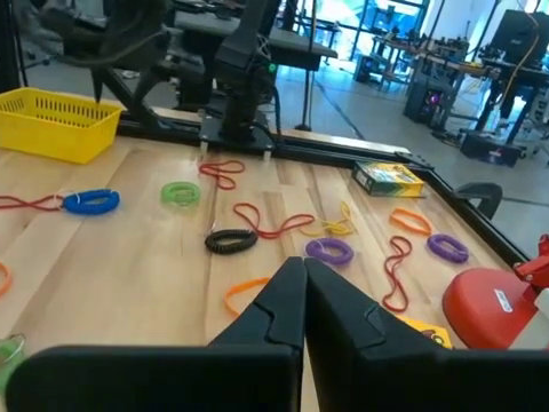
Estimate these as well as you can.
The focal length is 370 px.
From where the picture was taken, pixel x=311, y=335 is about 8.9 centimeters away.
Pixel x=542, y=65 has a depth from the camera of 349.0 centimeters.
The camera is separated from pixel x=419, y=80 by 431.1 centimeters.
